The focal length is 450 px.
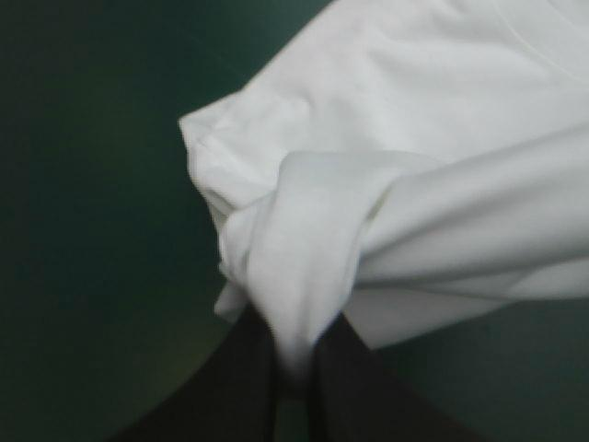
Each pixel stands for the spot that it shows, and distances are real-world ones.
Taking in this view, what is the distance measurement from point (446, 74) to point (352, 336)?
6.64 inches

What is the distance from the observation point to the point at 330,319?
95 millimetres

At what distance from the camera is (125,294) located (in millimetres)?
257

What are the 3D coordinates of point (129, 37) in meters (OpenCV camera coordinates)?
(-0.096, -0.096, 0.274)

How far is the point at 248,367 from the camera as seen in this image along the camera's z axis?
79 mm

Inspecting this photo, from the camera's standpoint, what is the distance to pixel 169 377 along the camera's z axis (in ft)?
0.813

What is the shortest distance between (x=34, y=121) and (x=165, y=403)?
0.262 m

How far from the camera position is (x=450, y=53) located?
0.223 metres

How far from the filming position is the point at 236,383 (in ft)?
0.241

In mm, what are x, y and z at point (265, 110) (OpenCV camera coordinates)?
(-13, -45, 232)

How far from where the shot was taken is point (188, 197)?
0.840 ft

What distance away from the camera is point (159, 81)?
0.874 feet

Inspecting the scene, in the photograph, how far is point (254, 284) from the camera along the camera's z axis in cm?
9.8

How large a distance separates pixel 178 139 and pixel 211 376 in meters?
0.202

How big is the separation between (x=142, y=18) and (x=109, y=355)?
0.196 m

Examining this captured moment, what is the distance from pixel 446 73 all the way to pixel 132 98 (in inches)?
6.89

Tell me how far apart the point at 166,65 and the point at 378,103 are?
129 millimetres

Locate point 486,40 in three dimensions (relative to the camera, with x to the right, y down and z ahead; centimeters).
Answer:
(9.4, -7.6, 22.2)
